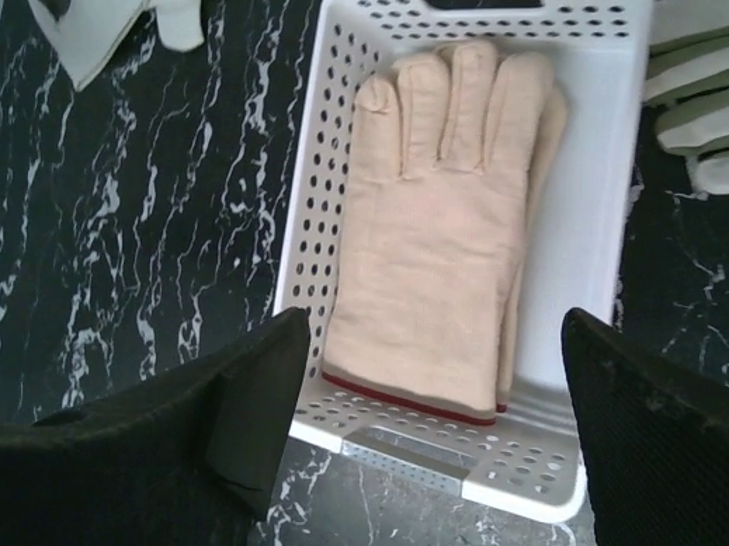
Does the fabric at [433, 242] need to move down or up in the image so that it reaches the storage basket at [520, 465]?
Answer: Down
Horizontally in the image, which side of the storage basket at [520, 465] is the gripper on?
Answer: Left
